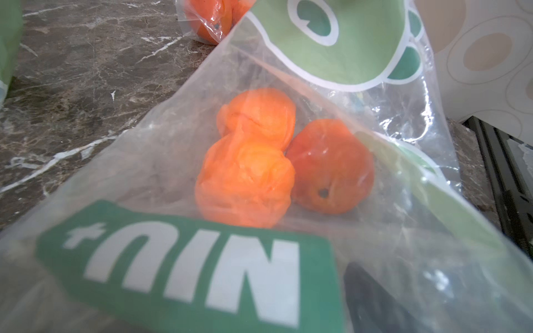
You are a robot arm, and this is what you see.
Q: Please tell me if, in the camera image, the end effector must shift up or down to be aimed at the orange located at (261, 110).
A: Up
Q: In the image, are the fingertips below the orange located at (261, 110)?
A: Yes
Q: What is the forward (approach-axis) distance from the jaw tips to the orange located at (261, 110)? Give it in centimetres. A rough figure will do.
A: ~6 cm
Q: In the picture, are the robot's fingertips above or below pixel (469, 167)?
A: Below
